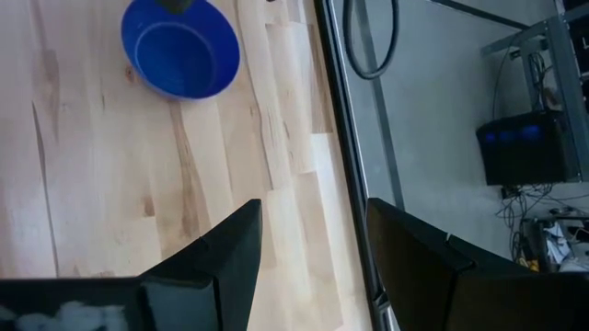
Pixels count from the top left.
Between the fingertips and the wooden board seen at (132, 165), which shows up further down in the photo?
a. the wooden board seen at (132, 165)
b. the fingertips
b
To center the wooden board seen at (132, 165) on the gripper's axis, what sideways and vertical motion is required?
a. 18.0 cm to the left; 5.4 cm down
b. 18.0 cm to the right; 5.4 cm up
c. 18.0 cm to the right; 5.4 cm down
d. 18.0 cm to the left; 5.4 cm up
a
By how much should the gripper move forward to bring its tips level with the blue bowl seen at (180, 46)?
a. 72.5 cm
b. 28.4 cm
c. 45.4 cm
b
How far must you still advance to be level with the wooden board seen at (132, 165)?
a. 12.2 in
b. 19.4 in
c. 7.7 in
c
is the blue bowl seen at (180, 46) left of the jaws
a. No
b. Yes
b
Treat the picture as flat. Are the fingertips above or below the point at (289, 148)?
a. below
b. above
a
